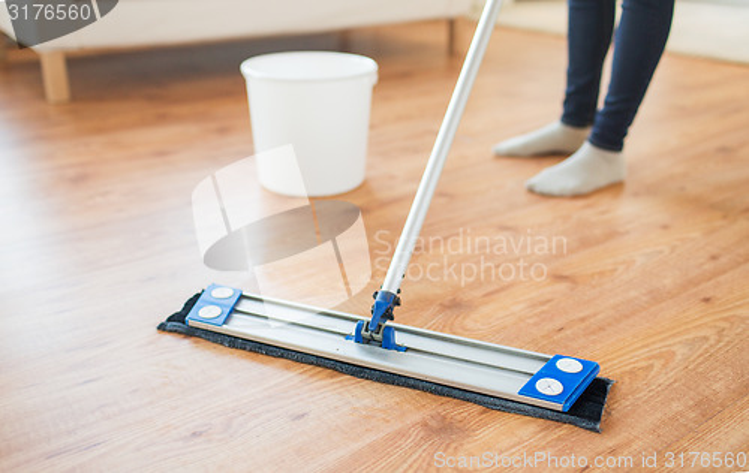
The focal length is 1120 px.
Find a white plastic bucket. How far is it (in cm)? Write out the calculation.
Pixel: (310, 118)
Endpoints: (306, 51), (315, 195)
Apparent size = sqrt((315 - 306)**2 + (195 - 51)**2) = 144 px
True size ~ 27.7 cm
Depth = focal length * true size / apparent size = 1120 * 27.7 / 144 = 215.4 cm
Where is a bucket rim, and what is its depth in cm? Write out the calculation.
Pixel: (274, 77)
Endpoints: (240, 68), (378, 66)
Apparent size = sqrt((378 - 240)**2 + (68 - 66)**2) = 138 px
True size ~ 26.3 cm
Depth = focal length * true size / apparent size = 1120 * 26.3 / 138 = 213.4 cm
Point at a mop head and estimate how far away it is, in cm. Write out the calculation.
Pixel: (572, 415)
Endpoints: (159, 325), (599, 415)
Apparent size = sqrt((599 - 159)**2 + (415 - 325)**2) = 449 px
True size ~ 63.1 cm
Depth = focal length * true size / apparent size = 1120 * 63.1 / 449 = 157.4 cm
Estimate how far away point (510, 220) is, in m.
2.094
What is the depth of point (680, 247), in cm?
199.1
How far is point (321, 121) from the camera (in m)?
2.120
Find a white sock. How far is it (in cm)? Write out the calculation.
Pixel: (580, 172)
Endpoints: (526, 187), (623, 160)
Apparent size = sqrt((623 - 526)**2 + (187 - 160)**2) = 101 px
True size ~ 20.1 cm
Depth = focal length * true size / apparent size = 1120 * 20.1 / 101 = 222.9 cm
